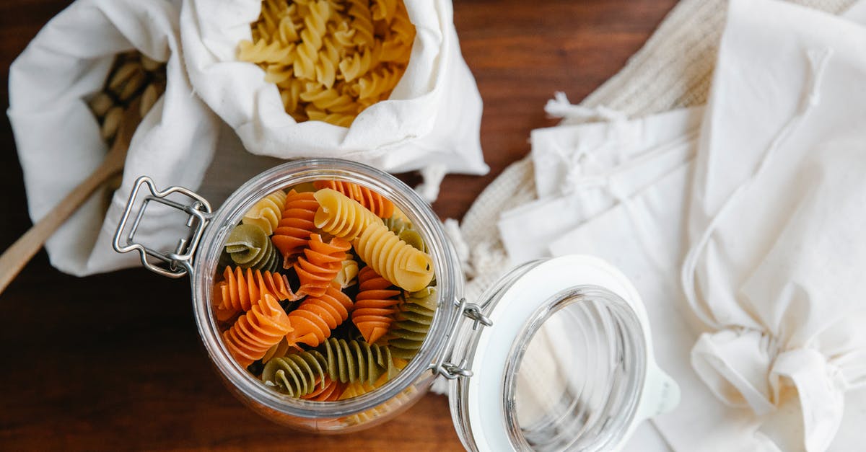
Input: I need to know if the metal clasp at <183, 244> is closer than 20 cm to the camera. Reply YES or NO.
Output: NO
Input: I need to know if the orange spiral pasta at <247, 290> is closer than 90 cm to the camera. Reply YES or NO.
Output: YES
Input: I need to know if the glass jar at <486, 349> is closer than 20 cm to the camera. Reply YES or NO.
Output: NO
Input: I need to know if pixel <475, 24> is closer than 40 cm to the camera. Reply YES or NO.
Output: NO
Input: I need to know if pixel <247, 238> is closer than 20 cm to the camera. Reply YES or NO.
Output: NO
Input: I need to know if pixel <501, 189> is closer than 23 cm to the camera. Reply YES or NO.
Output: NO
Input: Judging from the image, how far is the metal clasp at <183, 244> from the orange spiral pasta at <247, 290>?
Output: 4 cm
